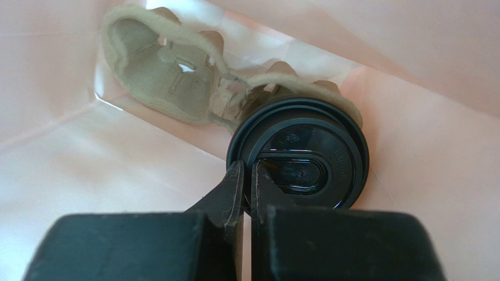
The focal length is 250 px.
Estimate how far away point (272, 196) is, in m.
0.094
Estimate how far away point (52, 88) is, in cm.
24.7
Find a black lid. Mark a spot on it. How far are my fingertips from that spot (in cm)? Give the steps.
Where the fingertips would meet: pixel (245, 168), depth ≈ 14.9 cm
Black lid: pixel (299, 135), depth ≈ 14.4 cm
Forward = object depth − fingertip depth = 14.4 − 14.9 = -0.5 cm
Right of the fingertips ≈ 3.1 cm
Down from the fingertips ≈ -2.0 cm
Straight-line distance = √(forward² + right² + down²) = √((-0.5)² + 3.1² + (-2.0)²) = 3.7 cm
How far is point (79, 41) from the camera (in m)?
0.253
